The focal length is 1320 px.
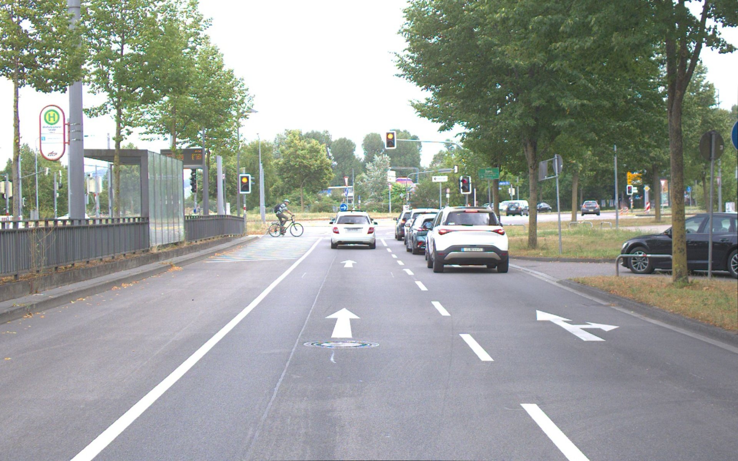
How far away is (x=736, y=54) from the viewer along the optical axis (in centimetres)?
2437

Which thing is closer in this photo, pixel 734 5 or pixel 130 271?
pixel 734 5

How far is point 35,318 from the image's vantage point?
18439 millimetres

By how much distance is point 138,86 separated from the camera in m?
33.1

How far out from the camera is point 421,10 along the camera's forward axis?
1642 inches

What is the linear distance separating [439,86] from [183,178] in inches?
410

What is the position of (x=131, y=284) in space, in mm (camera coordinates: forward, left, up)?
(26088, 4663, -1156)

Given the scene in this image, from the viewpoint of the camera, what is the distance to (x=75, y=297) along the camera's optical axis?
69.6 ft

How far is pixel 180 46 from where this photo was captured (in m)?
33.9

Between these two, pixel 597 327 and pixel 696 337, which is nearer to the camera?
pixel 696 337

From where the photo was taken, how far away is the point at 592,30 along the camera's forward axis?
79.2 feet

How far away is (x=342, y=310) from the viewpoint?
20251mm

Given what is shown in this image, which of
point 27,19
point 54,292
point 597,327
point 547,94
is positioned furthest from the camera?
point 547,94

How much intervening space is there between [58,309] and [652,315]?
356 inches

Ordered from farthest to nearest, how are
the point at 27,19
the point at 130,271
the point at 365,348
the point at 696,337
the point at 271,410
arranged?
1. the point at 130,271
2. the point at 27,19
3. the point at 696,337
4. the point at 365,348
5. the point at 271,410

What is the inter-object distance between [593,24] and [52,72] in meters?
9.62

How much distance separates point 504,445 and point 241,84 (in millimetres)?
44878

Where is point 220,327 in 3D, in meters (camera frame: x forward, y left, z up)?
(17.23, 1.91, -1.32)

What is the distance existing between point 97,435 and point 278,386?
103 inches

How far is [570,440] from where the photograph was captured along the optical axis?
29.1 feet

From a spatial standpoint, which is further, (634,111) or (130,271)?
(634,111)

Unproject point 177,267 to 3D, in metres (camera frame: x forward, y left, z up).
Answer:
(32.80, 4.70, -1.04)

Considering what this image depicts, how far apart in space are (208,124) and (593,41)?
2482cm
